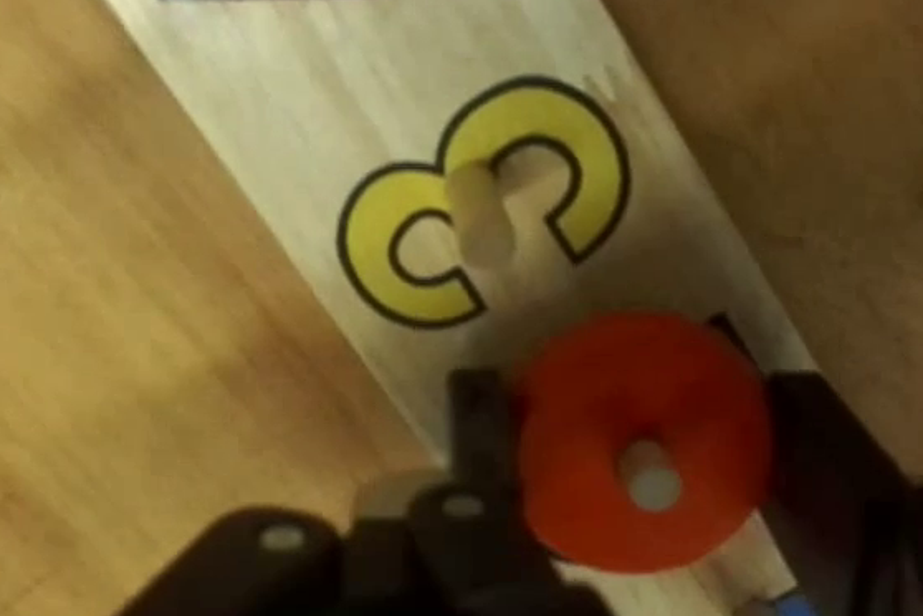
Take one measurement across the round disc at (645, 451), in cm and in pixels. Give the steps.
Real span ~ 3.5 cm
Edge pixels: (645, 312), (645, 573)
Apparent span = 573 - 312 = 261 px
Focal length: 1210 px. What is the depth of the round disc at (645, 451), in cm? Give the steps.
Distance from the camera = focal length * real span / apparent span = 1210 * 3.5 / 261 = 16.2 cm
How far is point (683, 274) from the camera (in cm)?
17.8
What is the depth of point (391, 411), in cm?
18.7
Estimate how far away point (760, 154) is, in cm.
17.5
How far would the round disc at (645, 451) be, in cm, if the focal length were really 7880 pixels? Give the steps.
Distance from the camera = focal length * real span / apparent span = 7880 * 3.5 / 261 = 105.7 cm
